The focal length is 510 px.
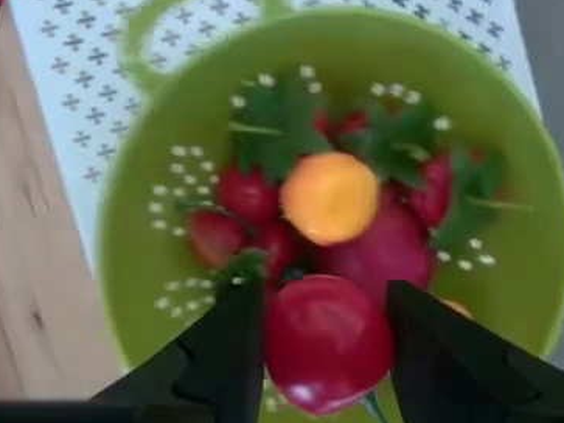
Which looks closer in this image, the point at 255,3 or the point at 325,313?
the point at 325,313

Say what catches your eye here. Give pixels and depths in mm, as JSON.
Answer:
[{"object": "green colander", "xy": [527, 282], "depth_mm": 171}, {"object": "red fruit", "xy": [323, 339], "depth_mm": 92}]

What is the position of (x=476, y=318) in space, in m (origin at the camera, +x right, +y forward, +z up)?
(0.070, 0.181, -0.038)

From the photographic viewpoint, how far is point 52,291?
34.5 centimetres

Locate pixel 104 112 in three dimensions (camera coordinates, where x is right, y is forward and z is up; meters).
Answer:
(-0.076, 0.216, 0.042)

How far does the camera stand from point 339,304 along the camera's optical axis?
9.6 cm

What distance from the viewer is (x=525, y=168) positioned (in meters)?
0.168

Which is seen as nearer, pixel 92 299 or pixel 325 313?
pixel 325 313

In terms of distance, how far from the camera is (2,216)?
0.341 m

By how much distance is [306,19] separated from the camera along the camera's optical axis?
0.153 m

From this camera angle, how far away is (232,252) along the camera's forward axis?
0.183 m

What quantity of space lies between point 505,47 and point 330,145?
4.63 inches

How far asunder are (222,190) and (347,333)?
0.358 ft

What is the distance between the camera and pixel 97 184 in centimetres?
21.6

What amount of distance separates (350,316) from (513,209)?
0.105 m

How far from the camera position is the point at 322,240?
0.167 m

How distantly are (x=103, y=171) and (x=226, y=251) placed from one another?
73 millimetres
